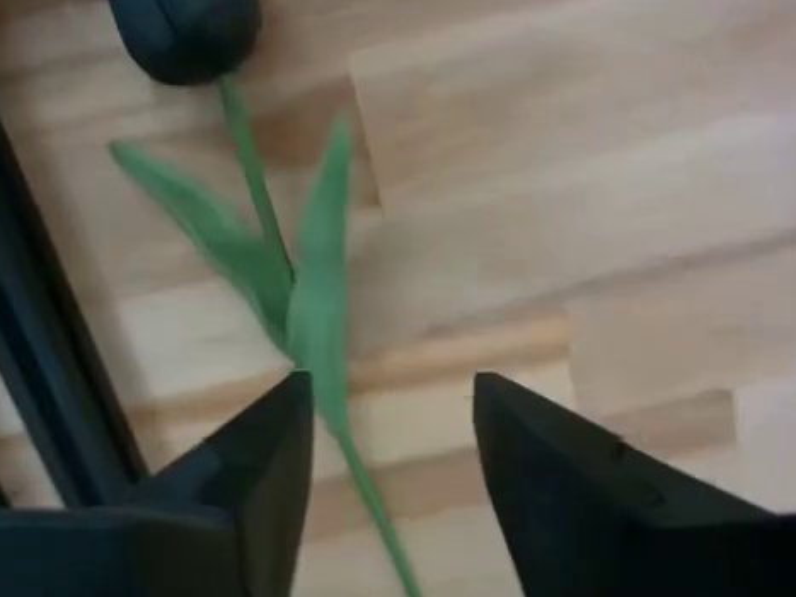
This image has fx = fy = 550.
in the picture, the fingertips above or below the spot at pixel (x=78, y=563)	above
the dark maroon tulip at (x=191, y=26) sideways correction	left 2 in
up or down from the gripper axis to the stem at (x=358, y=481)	down
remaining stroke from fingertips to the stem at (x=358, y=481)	3 in
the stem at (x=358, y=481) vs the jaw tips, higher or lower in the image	lower
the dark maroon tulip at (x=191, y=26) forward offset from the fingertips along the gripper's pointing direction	2 in
